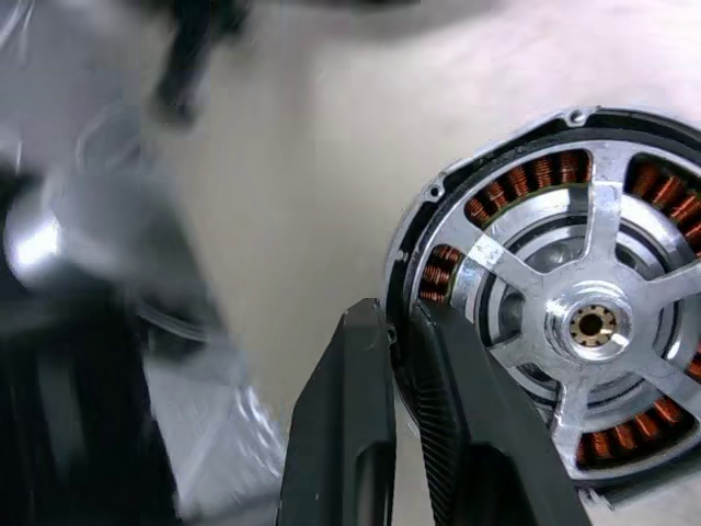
In this picture, how far from the camera is the motor housing @ (439, 236)?
Options: 18.2 cm | 9.1 cm | 36.3 cm | 4.6 cm
Answer: 9.1 cm
In this picture, how far from the camera is the surface at (662, 259)?
Options: 30.5 cm | 8.8 cm | 4.7 cm | 16.4 cm
Answer: 8.8 cm
In this picture, how far from the camera is the spoked rotor @ (597, 319)?
Options: 4.5 cm | 8.7 cm
Answer: 8.7 cm
In this picture, how far from the camera is the surface at (684, 345)?
Options: 4.9 cm | 8.7 cm | 15.3 cm
Answer: 8.7 cm
In this picture, how far from the camera is the surface at (567, 284)?
Options: 16.7 cm | 8.6 cm
Answer: 8.6 cm
